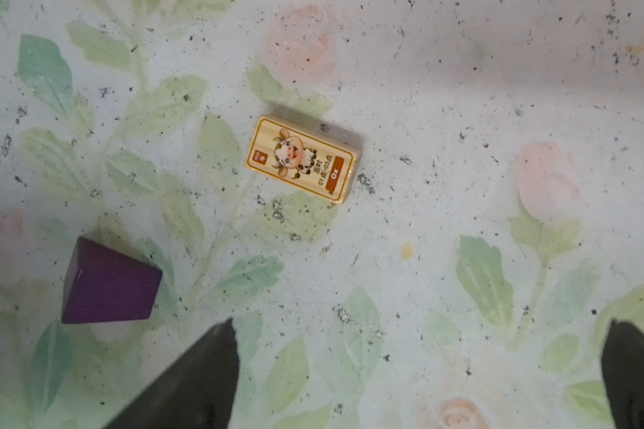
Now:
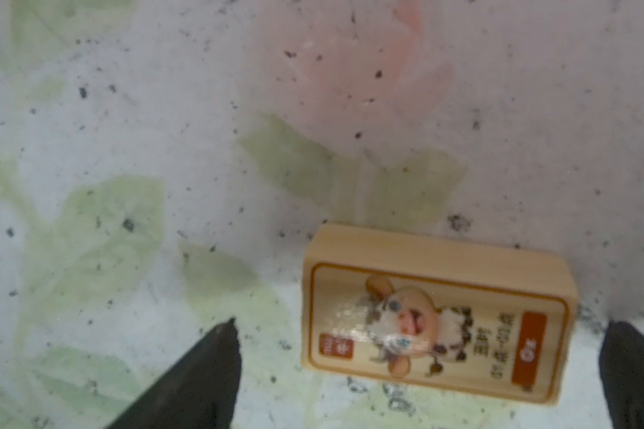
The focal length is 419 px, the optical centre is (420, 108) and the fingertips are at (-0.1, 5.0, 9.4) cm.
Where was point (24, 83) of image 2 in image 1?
[168, 28]
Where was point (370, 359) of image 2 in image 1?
[272, 166]
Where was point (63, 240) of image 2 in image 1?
[153, 98]
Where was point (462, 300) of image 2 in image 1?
[314, 146]
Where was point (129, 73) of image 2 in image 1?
[213, 35]
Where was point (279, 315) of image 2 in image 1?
[236, 154]
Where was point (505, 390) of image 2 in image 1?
[322, 192]
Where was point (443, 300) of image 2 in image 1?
[307, 145]
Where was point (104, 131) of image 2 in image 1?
[192, 55]
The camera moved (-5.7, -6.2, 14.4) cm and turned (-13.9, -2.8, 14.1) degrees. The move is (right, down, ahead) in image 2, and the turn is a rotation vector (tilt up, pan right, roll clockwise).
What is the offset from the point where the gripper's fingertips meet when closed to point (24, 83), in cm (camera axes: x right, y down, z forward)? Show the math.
Same point in image 1: (168, 28)
Lens distortion: small
Without the rotation = (168, 28) rotated by (13.9, 2.8, -14.1) degrees = (156, -13)
Parallax in x = 156 − 24 = 132 px
Pixels from centre = 156 − 420 = -264 px
Depth = (focal length × move right − pixels from centre × move ahead) / parallax = (419 × (-5.7) − (-264) × 14.4) / 132 = (-2388.3 − (-3801.6)) / 132 = 1413.3 / 132 = 10.7 cm
Right of the camera = (x − centre x) × depth / focal length = (24 − 420) × 10.7 / 419 = -10.1 cm
Down from the camera = (y − centre y) × depth / focal length = (83 − 108) × 10.7 / 419 = -0.6 cm
From the fingertips = (right, down, depth) − fingertips = (-10.1, -0.6, 10.7) − (-0.1, 5.0, 9.4) = (-10.0, -5.6, 1.3) cm
Between the fingers? no
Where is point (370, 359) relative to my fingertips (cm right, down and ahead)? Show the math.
Same point in image 1: (272, 166)
Lens distortion: small
Without the rotation = (272, 166) rotated by (13.9, 2.8, -14.1) degrees = (302, 96)
Parallax in y = 96 − 359 = -263 px
Pixels from centre = 96 − 108 = -12 px
Depth = (focal length × move down − pixels from centre × move ahead) / parallax = (419 × (-6.2) − (-12) × 14.4) / (-263) = (-2597.8 − (-172.8)) / (-263) = -2425 / (-263) = 9.2 cm
Right of the camera ≈ -1.1 cm
Down from the camera ≈ 5.2 cm
From the fingertips = (right, down, depth) − fingertips = (-1.1, 5.2, 9.2) − (-0.1, 5.0, 9.4) = (-1.0, 0.2, -0.2) cm
Between the fingers? yes
